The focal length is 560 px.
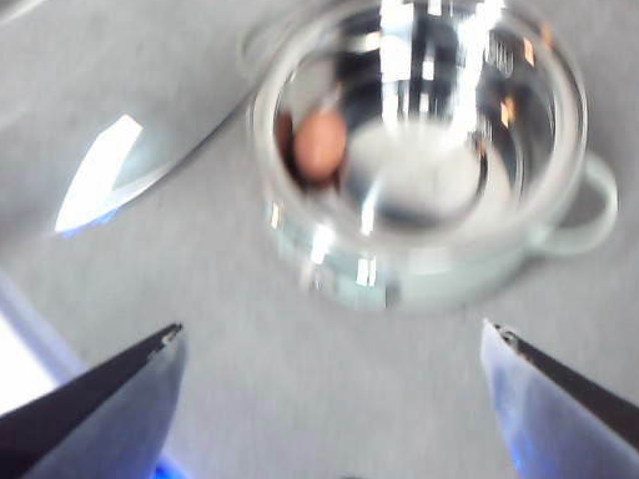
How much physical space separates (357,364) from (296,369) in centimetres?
5.1

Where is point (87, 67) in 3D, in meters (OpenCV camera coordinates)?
(-0.239, -0.178, 0.595)

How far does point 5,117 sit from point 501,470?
1.857ft

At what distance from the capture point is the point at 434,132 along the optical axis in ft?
1.62

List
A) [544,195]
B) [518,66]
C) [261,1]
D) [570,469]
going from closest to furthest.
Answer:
[570,469]
[544,195]
[518,66]
[261,1]

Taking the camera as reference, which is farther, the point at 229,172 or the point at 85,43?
the point at 85,43

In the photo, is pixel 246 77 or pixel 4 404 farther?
pixel 246 77

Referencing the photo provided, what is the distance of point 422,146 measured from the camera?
0.49 metres

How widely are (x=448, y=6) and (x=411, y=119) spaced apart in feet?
0.35

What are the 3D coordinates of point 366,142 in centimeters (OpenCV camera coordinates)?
(4.1, -8.6, 49.5)

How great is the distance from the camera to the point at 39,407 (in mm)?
90

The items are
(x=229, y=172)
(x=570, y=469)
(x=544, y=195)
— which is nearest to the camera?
(x=570, y=469)

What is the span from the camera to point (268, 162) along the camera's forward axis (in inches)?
15.47

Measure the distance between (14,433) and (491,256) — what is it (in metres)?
0.32

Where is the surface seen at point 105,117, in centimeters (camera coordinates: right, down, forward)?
(-21.3, -12.2, 57.2)

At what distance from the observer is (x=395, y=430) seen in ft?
1.46

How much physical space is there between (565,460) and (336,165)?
381 millimetres

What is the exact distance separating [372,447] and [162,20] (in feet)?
1.56

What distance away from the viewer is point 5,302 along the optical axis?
0.52 metres

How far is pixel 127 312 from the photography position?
50.2cm

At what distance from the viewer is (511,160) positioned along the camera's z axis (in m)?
0.46

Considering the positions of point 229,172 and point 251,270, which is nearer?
point 251,270

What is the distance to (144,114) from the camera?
0.57m
